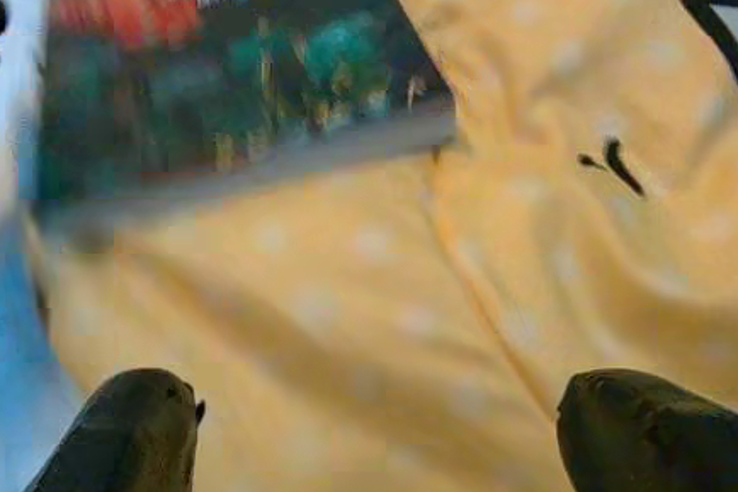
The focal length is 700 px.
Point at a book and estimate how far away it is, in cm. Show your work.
Pixel: (232, 46)
Edges: (41, 97), (399, 8)
Span in pixels = sqrt((399 - 41)^2 + (97 - 8)^2) = 369 px
Actual span: about 14.1 cm
Depth = focal length * actual span / span in pixels = 700 * 14.1 / 369 = 26.7 cm
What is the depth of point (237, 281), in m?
0.217
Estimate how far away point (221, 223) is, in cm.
22.5
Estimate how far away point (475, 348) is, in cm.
19.9
